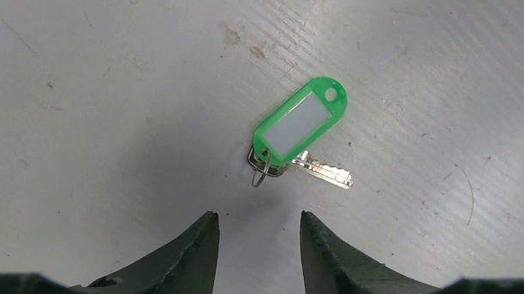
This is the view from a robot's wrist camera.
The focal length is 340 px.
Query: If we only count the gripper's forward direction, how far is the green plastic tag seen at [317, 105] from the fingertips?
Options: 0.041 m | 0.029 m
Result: 0.041 m
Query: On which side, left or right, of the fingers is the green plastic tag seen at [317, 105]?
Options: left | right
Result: right
